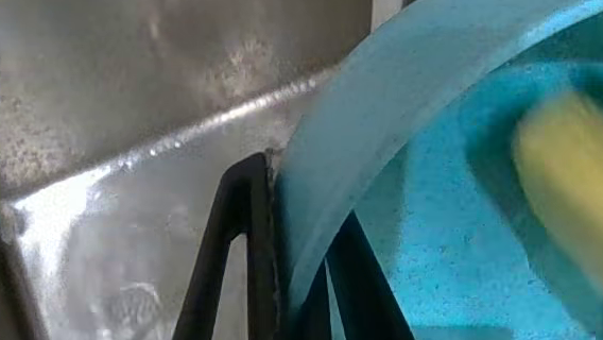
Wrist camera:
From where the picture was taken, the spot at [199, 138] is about 560 millimetres away.
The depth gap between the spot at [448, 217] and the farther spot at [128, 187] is 354 millimetres.
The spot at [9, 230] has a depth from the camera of 511 millimetres.
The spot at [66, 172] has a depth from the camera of 526 millimetres.
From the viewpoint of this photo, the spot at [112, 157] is 538 millimetres away.
